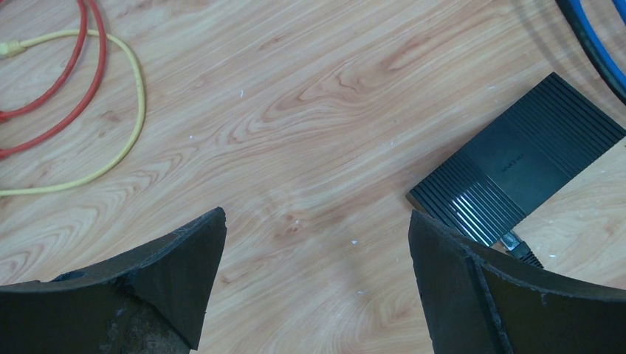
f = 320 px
- Of pixel x=45, y=119 and pixel x=400, y=282, which lies nearer to the camera?
- pixel x=400, y=282
- So how far away from us is pixel x=517, y=47 in this picture? [inches]
- 10.5 inches
- How much distance separates the camera from pixel x=497, y=38? [inches]
- 10.7 inches
- What's the camera's distance to pixel x=106, y=84? [inches]
- 13.3 inches
- How far does pixel x=77, y=141 lie from the point of view of this shot? [inches]
- 13.0 inches
- Say the depth of pixel x=234, y=257. [inches]
- 10.9 inches
- Estimate the true distance between pixel x=234, y=257 and pixel x=517, y=47. [inches]
- 11.9 inches
